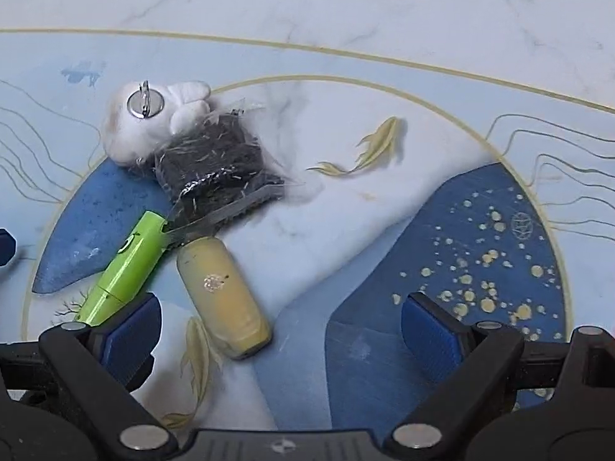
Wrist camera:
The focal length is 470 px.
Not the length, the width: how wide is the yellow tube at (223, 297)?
2.3 cm.
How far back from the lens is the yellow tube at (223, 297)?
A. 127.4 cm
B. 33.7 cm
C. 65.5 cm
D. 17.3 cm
D. 17.3 cm
